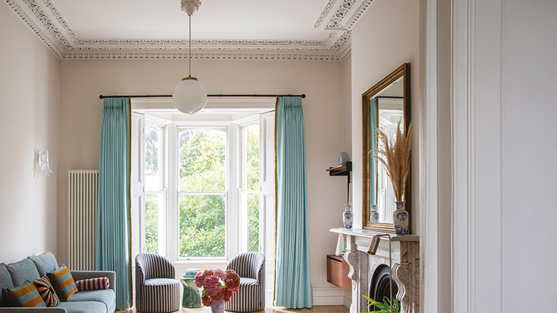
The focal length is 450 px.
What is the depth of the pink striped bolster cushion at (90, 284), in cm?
505.5
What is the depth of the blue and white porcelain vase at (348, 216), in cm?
482.0
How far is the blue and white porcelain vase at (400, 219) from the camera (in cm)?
342.0
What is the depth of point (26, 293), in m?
3.479
